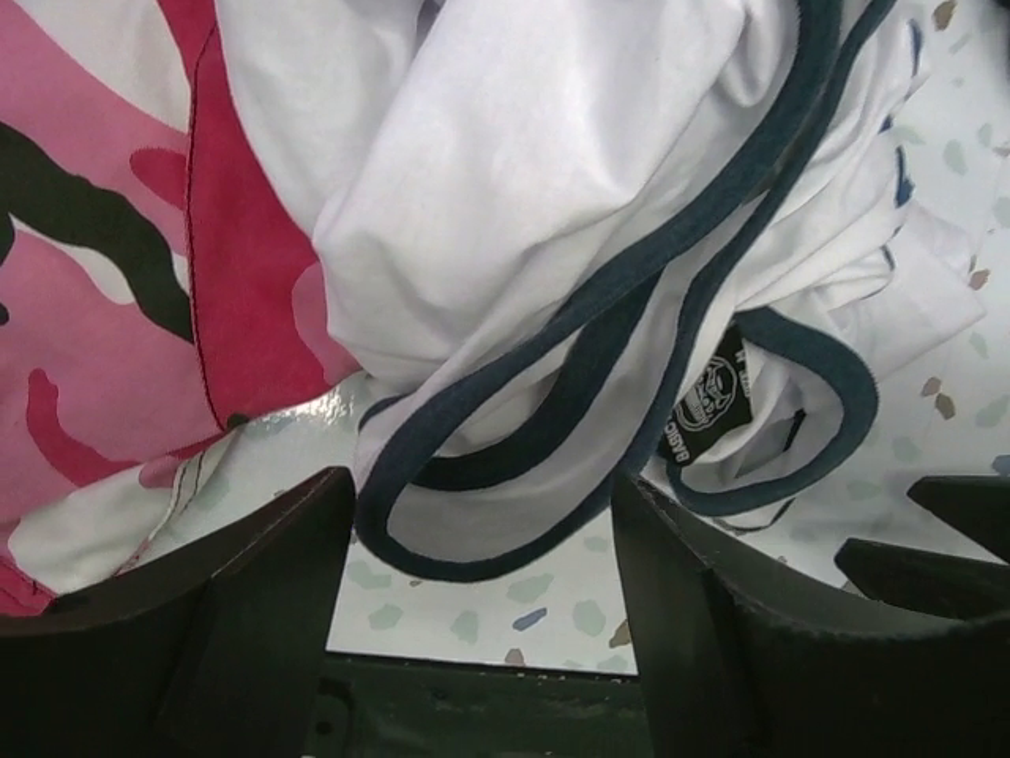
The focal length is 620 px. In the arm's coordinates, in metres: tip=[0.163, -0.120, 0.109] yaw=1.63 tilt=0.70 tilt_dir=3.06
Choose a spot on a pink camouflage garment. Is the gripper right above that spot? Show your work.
Pink camouflage garment: pixel (163, 307)
Going straight down, the gripper lands at: (471, 445)
Gap right in the picture ~ -0.098 m
Gap up in the picture ~ 0.040 m
Picture right, in the arm's axes = (cos(yaw), sin(yaw)) = (cos(1.63), sin(1.63)) = (-0.059, 0.998)
Picture up, in the arm's axes = (-sin(yaw), cos(yaw)) = (-0.998, -0.059)
Move = gap right * picture right + gap up * picture up = -0.098 * (-0.059, 0.998) + 0.040 * (-0.998, -0.059) = (-0.034, -0.100) m
Target = tip + move = (0.163, -0.120) + (-0.034, -0.100) = (0.129, -0.220) m
Distance to move = sqrt((-0.034)**2 + (-0.100)**2) = 0.106 m
Lined up (within 0.02 m)? 0.106 >= 0.02, so no
